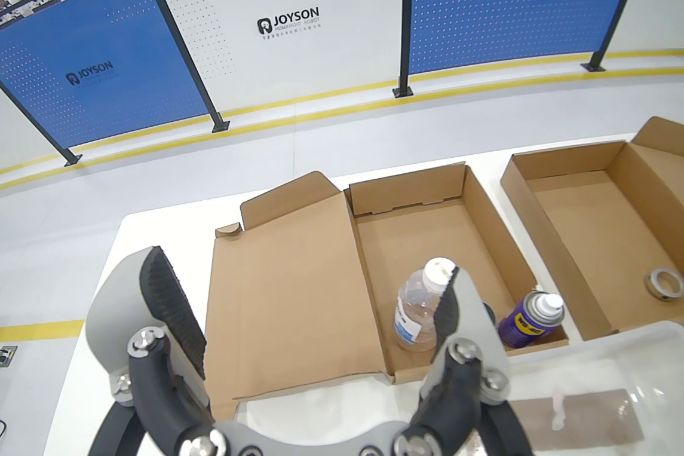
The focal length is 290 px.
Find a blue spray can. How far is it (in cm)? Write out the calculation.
Pixel: (533, 317)
Endpoints: (517, 305), (547, 335)
Span in pixels = sqrt((547 - 517)**2 + (335 - 305)**2) = 42 px
Real span ~ 4.5 cm
Depth = focal length * real span / span in pixels = 290 * 4.5 / 42 = 31.1 cm
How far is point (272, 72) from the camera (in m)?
2.060
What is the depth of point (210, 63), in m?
1.976
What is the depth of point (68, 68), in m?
1.899
